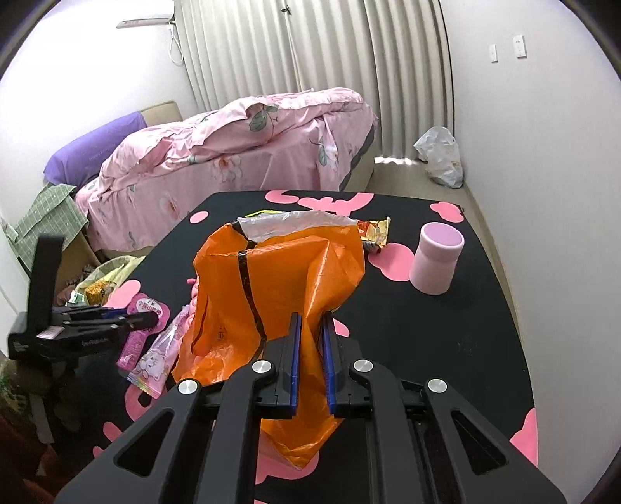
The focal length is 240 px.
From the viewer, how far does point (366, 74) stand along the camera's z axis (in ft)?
5.169

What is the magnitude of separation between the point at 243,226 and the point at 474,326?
23.7cm

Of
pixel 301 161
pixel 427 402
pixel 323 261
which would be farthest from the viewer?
pixel 301 161

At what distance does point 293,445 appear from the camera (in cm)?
9.1

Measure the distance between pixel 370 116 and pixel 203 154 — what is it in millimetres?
1198

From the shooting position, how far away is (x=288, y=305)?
0.123 m

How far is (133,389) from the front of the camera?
0.548 ft

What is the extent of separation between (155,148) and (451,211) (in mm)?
826

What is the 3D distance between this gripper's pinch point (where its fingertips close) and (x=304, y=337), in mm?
28

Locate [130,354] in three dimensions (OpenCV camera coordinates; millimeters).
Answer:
(-187, 97, 183)

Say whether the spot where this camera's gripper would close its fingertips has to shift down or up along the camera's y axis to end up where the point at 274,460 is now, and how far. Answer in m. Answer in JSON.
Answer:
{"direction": "down", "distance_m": 0.111}

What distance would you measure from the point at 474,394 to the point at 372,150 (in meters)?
1.933

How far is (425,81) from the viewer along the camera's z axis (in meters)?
1.433

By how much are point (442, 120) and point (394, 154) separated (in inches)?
23.07

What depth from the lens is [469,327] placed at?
202mm

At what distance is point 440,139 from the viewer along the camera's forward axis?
1.388m

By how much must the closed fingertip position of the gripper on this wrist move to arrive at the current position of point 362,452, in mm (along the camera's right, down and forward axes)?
(36, 104, 2)

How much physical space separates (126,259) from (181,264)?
0.684ft

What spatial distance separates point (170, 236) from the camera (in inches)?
15.27

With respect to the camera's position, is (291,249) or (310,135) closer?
(291,249)

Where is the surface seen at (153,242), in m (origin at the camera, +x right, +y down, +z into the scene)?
(-0.715, -0.081, 0.913)

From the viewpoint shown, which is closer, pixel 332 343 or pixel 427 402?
pixel 427 402

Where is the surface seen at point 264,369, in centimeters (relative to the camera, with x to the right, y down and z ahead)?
(-1.6, 3.8, 7.6)

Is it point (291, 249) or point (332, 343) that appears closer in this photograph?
point (332, 343)

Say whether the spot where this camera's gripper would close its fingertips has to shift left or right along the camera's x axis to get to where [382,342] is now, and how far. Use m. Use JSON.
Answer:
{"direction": "right", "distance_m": 0.065}

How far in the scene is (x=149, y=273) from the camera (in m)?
0.307

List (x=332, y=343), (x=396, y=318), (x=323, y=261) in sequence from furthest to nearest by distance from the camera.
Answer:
(x=396, y=318)
(x=323, y=261)
(x=332, y=343)
